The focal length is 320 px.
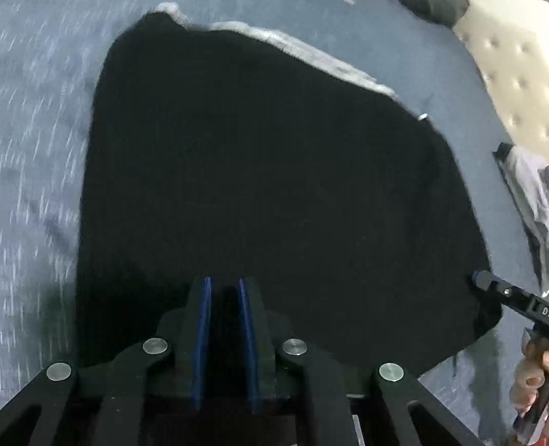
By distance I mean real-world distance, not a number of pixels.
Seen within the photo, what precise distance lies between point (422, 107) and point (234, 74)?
410 millimetres

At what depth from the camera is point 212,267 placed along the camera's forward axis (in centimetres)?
16.0

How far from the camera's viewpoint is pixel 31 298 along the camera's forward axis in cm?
11.3

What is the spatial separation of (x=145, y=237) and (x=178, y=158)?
0.05 meters

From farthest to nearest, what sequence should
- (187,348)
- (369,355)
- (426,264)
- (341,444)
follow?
(426,264)
(369,355)
(187,348)
(341,444)

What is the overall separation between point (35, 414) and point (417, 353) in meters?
0.27

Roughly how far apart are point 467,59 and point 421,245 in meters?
1.04

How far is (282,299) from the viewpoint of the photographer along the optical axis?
0.18 meters

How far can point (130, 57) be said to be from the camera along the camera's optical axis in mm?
167

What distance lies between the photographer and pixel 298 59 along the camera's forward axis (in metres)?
0.25

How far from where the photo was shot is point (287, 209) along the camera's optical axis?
0.20 m

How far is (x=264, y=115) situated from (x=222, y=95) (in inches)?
1.26

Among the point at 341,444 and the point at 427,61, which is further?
the point at 427,61

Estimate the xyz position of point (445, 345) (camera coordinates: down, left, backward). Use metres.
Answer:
(0.118, -0.170, -0.265)

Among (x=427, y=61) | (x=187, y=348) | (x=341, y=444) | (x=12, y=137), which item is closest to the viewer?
(x=341, y=444)

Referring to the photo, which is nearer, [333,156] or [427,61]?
[333,156]

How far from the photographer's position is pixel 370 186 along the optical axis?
0.25 m

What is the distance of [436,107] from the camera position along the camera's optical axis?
0.53 metres

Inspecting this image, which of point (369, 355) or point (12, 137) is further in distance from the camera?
point (369, 355)

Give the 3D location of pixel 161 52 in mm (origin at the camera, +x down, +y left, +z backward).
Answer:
(-111, 70, -177)

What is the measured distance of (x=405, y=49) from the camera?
58.4cm

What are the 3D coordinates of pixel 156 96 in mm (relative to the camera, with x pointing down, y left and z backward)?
(-74, 67, -168)

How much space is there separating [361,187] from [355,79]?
5.24 inches
